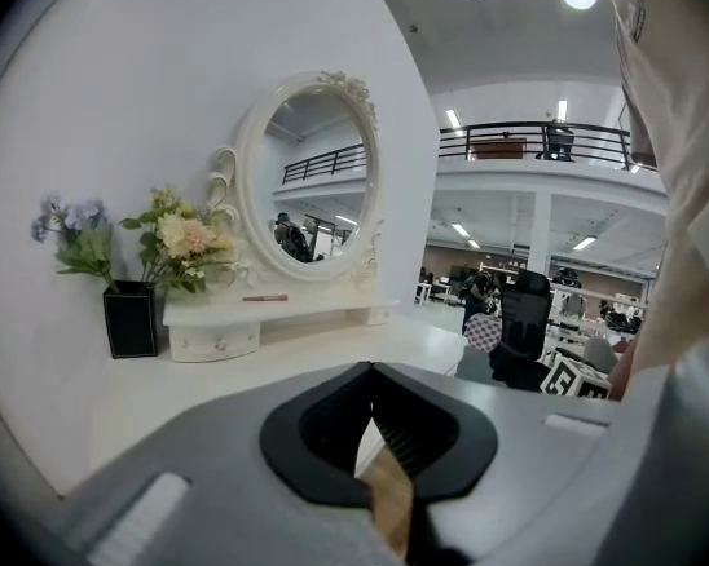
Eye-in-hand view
(1) How far back from the lens is the tabletop near (215, 385)? Tell me briefly.
Solution: It's 27.8cm away.
(2) Say how far pixel (317, 299) is from pixel (199, 178). Tell me briefly.
Solution: ~44.9cm
(3) How far does pixel (436, 109) lie from the point of view of this shot? Tell me briefly.
Solution: The camera is 385.2cm from pixel (436, 109).
